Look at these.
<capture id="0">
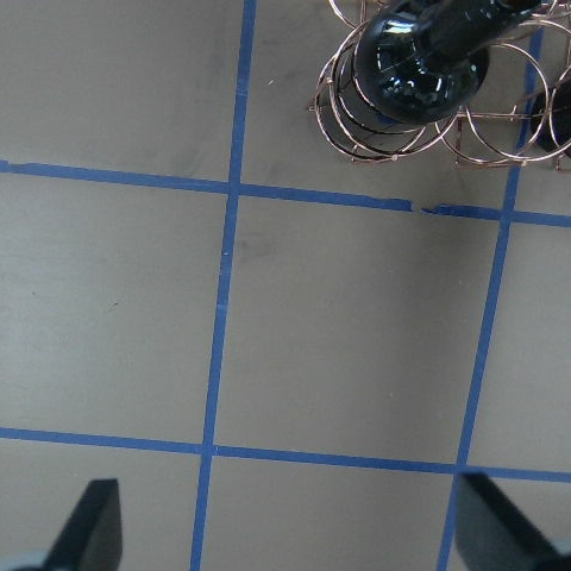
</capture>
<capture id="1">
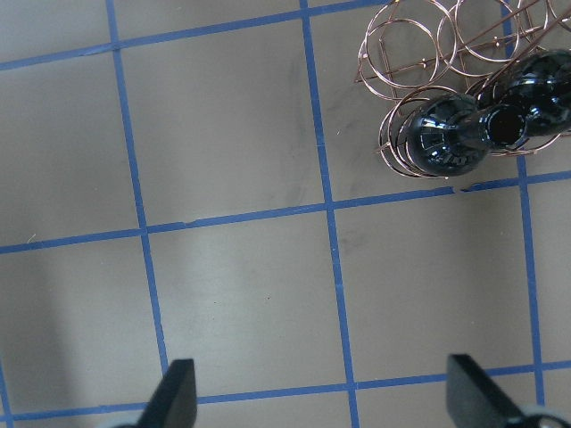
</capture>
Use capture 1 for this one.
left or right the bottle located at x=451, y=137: Right
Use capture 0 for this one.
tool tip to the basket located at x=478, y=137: 37.3 cm
